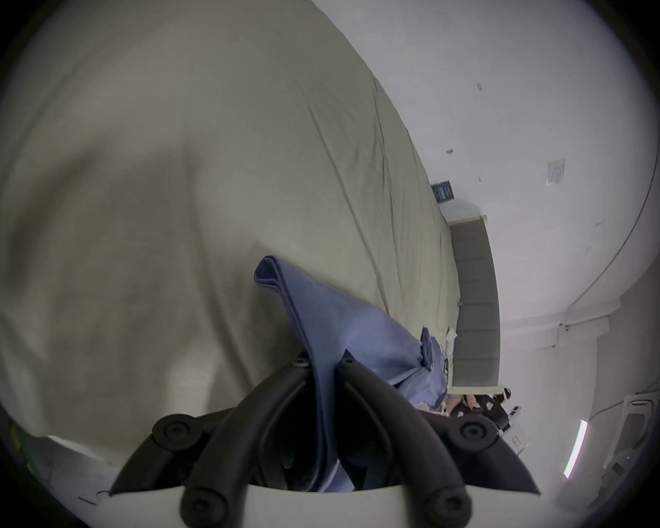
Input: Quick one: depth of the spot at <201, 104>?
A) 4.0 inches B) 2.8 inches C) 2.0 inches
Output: A) 4.0 inches
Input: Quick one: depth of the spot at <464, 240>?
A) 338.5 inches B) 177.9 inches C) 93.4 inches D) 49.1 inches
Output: D) 49.1 inches
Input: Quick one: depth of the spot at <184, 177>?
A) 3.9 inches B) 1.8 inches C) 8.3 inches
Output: A) 3.9 inches
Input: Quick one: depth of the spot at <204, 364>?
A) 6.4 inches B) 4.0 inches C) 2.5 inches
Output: B) 4.0 inches
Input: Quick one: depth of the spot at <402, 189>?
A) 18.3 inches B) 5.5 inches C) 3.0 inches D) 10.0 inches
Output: A) 18.3 inches
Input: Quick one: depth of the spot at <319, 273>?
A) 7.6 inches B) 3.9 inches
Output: A) 7.6 inches
